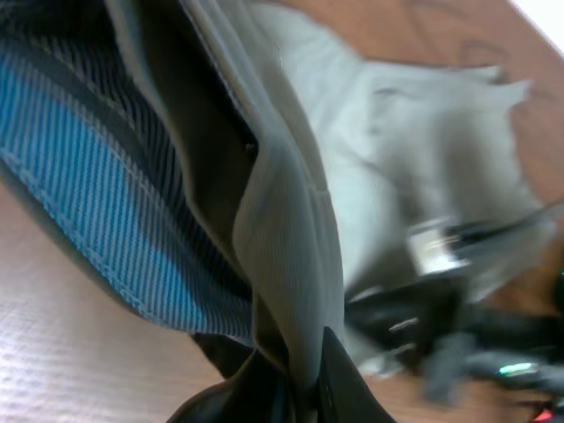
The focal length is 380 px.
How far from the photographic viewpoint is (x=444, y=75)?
1.305 feet

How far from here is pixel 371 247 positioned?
34.8 centimetres

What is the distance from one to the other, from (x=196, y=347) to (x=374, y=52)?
29.8cm

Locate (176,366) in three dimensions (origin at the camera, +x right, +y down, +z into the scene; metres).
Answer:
(-0.075, 0.111, 0.276)

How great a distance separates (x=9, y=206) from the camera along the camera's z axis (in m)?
0.23

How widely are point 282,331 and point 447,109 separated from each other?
0.39 meters

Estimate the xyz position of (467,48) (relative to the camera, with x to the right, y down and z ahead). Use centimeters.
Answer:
(20.6, -18.1, 41.3)

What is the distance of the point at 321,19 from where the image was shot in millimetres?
325

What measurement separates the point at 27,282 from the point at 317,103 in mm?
247

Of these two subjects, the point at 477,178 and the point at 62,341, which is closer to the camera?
the point at 62,341

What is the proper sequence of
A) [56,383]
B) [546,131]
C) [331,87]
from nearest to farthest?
[56,383], [331,87], [546,131]

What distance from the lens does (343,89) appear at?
34.0 cm

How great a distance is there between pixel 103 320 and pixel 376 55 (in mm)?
315

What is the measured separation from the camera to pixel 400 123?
0.37 m

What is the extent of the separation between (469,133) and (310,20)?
223 mm

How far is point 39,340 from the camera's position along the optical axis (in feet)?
0.78

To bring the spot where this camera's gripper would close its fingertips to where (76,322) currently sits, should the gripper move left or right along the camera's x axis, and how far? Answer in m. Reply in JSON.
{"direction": "left", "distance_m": 0.133}

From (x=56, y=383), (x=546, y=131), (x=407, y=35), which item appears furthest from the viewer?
(x=546, y=131)

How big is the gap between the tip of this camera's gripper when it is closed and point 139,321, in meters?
0.20

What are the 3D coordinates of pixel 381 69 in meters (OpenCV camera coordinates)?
(0.094, -0.134, 0.357)

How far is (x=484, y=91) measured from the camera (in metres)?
0.43

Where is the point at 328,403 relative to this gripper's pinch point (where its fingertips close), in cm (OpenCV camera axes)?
(0.4, -0.1, -3.0)

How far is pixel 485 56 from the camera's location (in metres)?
0.43

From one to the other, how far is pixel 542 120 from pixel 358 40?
0.31 meters

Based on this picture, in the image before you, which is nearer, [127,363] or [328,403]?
[328,403]

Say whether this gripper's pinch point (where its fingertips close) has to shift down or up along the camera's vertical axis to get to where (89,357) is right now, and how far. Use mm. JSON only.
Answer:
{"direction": "down", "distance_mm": 60}

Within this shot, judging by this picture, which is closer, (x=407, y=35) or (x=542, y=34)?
(x=407, y=35)
